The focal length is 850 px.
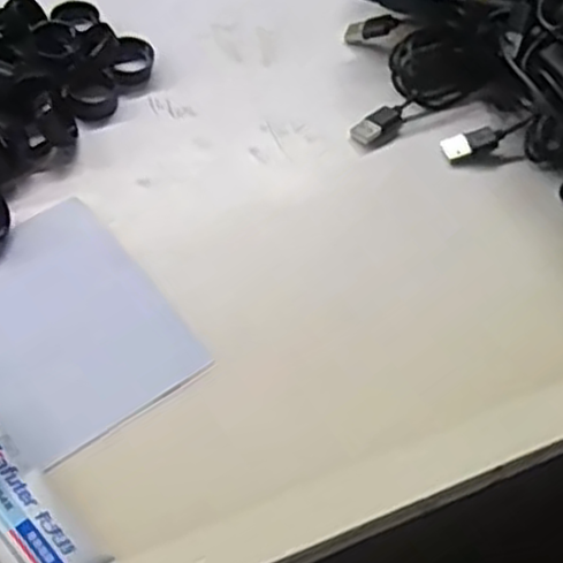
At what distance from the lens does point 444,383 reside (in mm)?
409

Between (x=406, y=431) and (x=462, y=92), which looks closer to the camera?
(x=406, y=431)

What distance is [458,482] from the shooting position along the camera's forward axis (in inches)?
14.91

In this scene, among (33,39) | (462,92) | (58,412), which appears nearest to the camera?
(58,412)

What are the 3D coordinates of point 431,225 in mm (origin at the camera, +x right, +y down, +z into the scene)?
(77, -29, 464)

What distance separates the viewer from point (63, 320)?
38.8 cm

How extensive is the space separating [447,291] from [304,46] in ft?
0.60

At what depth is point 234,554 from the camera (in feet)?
1.12

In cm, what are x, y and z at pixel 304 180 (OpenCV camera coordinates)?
(1.1, -5.4, 46.5)

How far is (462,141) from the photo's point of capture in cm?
48.4

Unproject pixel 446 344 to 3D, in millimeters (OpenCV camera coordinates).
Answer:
(77, 31, 424)

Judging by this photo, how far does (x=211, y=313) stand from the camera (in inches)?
16.34

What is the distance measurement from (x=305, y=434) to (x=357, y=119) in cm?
19.1

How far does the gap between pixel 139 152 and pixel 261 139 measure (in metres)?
0.07

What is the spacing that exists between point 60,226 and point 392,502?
0.671 ft

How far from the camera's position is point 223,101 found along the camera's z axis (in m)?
0.48

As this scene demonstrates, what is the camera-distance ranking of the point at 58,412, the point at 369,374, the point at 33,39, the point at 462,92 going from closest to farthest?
the point at 58,412
the point at 369,374
the point at 33,39
the point at 462,92

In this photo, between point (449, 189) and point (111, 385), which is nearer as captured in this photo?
point (111, 385)

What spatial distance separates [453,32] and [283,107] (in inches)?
4.03

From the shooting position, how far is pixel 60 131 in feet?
1.44

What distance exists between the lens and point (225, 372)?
0.39 metres

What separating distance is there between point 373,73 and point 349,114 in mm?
43

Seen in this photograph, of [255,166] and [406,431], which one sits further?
[255,166]
